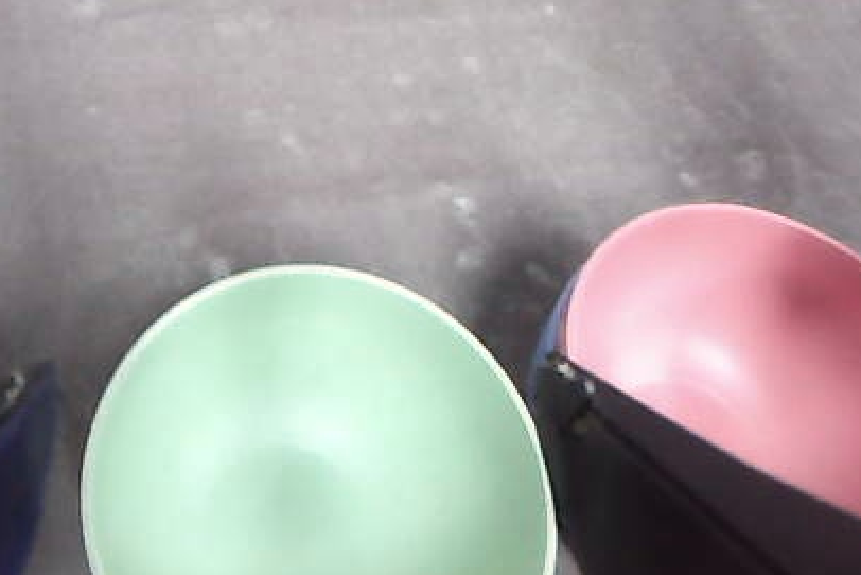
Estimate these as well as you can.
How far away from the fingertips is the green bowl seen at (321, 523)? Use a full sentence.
The straight-line distance between the gripper tips and the green bowl seen at (321, 523) is 246mm.
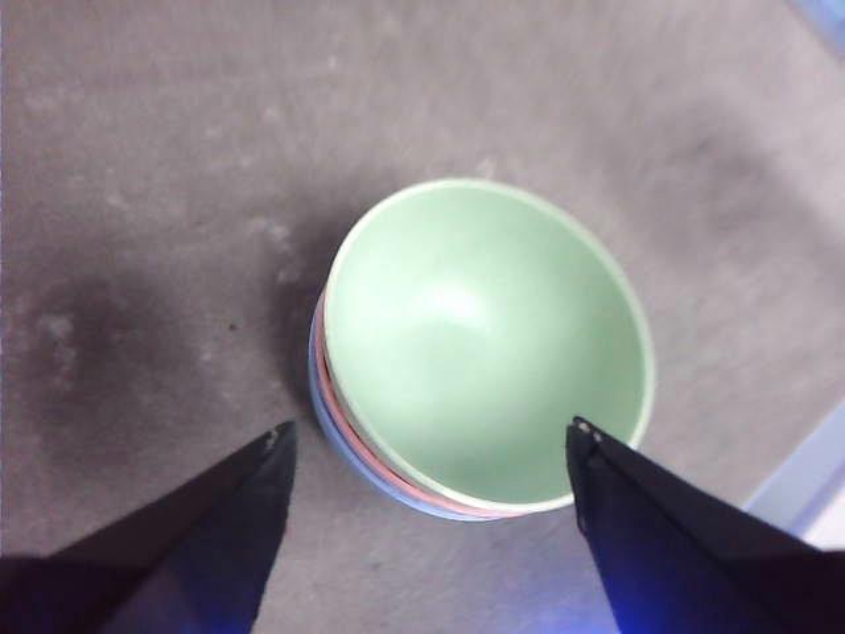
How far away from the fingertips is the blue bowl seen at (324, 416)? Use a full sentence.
The straight-line distance between the gripper tips and the blue bowl seen at (324, 416) is 139mm.
